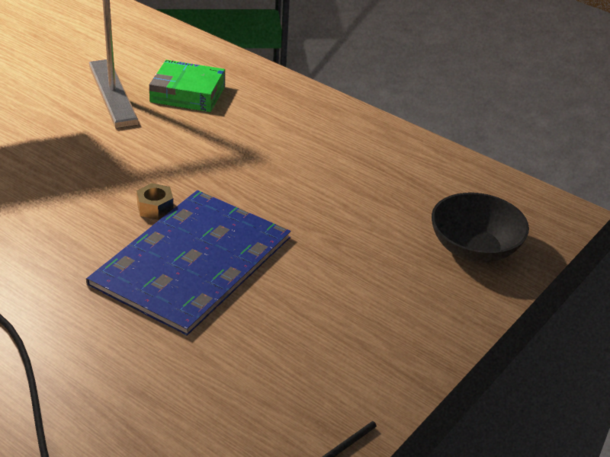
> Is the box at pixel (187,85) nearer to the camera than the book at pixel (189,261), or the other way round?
Should be the book.
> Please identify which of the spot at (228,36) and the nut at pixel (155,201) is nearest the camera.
The closer one is the nut at pixel (155,201).
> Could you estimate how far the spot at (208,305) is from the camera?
I'd say 103.4 centimeters.
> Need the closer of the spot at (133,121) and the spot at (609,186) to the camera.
Going with the spot at (133,121).
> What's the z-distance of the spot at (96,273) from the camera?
Estimated at 106.3 centimeters.
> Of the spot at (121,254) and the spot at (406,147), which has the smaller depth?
The spot at (121,254) is nearer the lens.
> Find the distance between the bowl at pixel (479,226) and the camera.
Approximately 116.7 centimeters.
